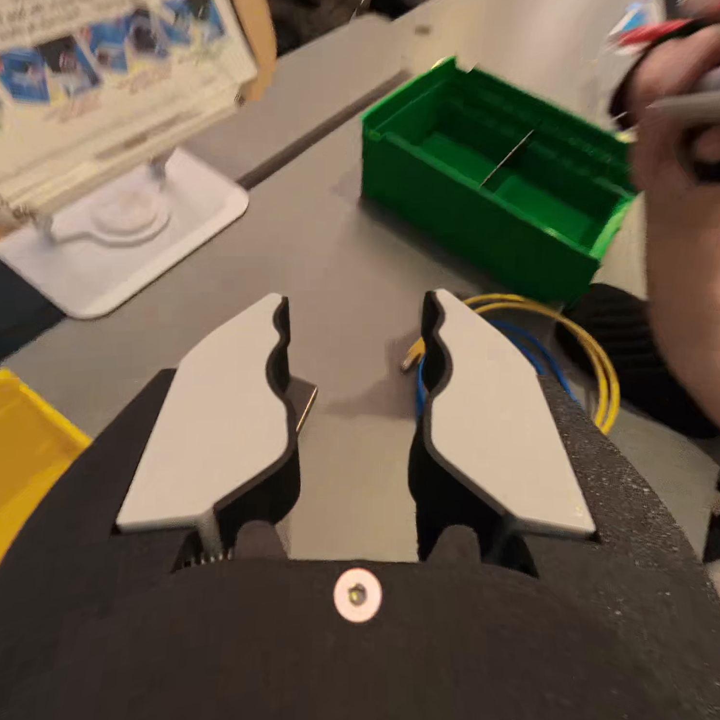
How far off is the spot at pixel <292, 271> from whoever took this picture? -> About 16.4 in
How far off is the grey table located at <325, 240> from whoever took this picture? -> About 17.4 in
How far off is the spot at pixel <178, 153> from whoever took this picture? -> About 18.2 in
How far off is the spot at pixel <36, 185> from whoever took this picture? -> About 9.6 in
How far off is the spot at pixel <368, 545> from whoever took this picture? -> About 12.7 in
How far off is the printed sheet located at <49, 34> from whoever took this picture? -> About 8.7 in
